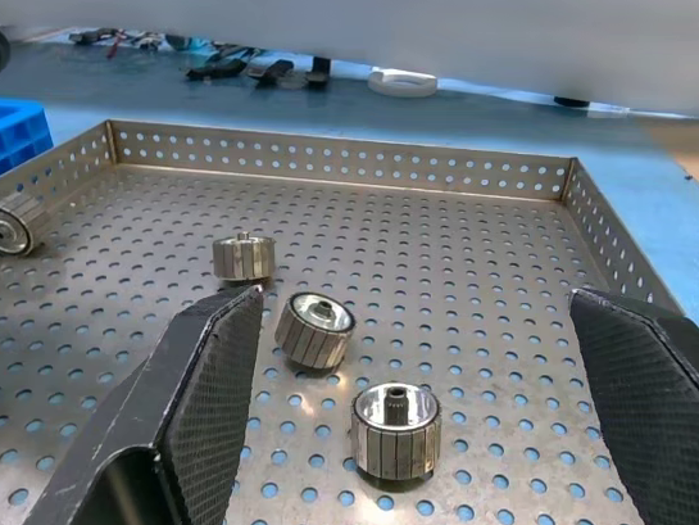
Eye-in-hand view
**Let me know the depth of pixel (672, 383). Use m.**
0.070 meters.

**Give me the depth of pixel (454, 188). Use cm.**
43.0 centimeters.

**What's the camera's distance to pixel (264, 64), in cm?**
80.8 centimeters.

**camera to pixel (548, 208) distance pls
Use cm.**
41.1 centimeters.

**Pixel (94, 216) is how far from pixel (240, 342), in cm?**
32.6 centimeters.

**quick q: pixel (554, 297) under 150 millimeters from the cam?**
Nope.

